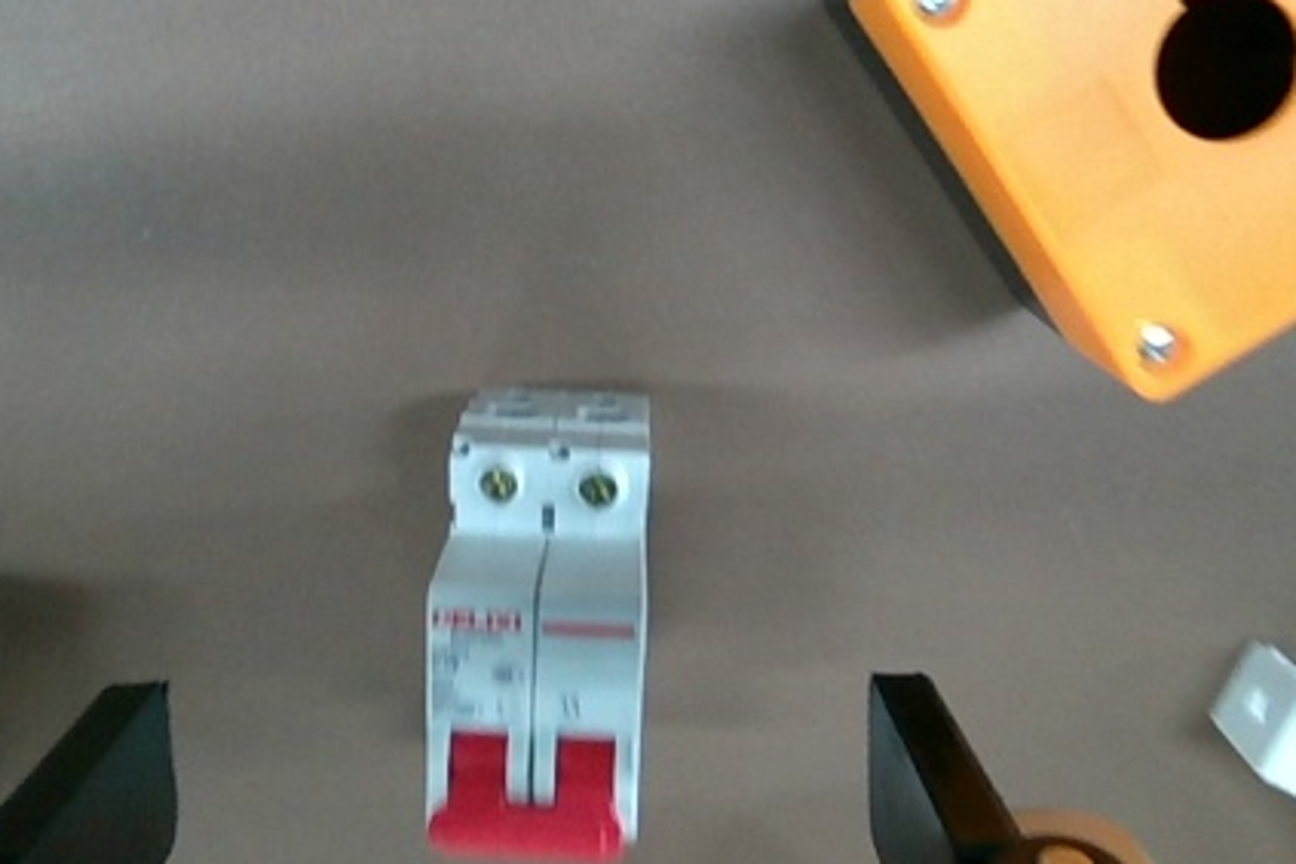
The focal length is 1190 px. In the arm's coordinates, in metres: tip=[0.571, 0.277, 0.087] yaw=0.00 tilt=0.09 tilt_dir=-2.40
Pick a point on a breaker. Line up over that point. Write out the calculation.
Breaker: at (540, 577)
Going straight down, the gripper lands at: (541, 604)
Gap right in the image ~ -0.001 m
Gap up in the image ~ 0.002 m
Image right, in the arm's axes = (cos(yaw), sin(yaw)) = (cos(0.00), sin(0.00)) = (1.000, 0.000)
Image up, in the arm's axes = (-sin(yaw), cos(yaw)) = (0.000, 1.000)
Move = gap right * image right + gap up * image up = -0.001 * (1.000, 0.000) + 0.002 * (0.000, 1.000) = (-0.001, 0.002) m
Target = tip + move = (0.571, 0.277) + (-0.001, 0.002) = (0.570, 0.279) m
Length of the move = sqrt((-0.001)**2 + 0.002**2) = 0.002 m
Lined up already (within 0.02 m)? 0.002 < 0.02, so yes
